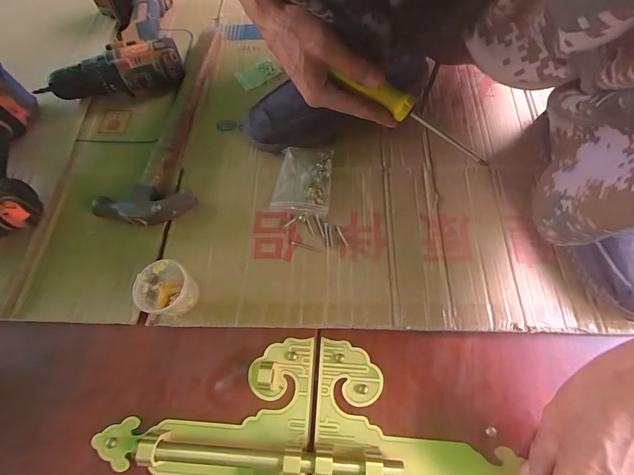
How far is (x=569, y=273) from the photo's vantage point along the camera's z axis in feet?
1.14

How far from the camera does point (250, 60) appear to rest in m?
0.51

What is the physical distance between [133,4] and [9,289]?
1.437ft

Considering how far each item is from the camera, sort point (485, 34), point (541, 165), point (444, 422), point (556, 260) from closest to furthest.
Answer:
point (485, 34) → point (444, 422) → point (556, 260) → point (541, 165)

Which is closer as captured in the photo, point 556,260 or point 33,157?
point 556,260

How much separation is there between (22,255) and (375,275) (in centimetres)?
38.7

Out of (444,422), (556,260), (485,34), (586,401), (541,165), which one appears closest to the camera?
(586,401)

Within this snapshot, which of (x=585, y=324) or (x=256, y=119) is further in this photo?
(x=256, y=119)

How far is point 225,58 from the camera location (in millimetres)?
518

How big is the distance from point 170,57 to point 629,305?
0.60m

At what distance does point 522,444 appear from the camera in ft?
0.96

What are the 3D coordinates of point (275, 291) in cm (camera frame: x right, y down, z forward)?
(-4.4, 5.8, 35.3)

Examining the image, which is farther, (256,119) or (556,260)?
(256,119)

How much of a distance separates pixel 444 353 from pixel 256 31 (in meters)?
0.54

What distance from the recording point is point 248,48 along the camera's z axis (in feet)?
1.71

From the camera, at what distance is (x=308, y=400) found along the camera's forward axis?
31.1cm

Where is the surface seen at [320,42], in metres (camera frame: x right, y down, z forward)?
(0.003, -0.167, 0.284)

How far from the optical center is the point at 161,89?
0.48 meters

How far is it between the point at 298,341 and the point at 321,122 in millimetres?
270

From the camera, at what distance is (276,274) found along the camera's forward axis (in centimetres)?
36.1

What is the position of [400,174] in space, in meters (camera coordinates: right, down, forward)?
(0.103, -0.077, 0.408)

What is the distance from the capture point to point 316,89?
0.31 m

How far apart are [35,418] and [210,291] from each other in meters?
0.19
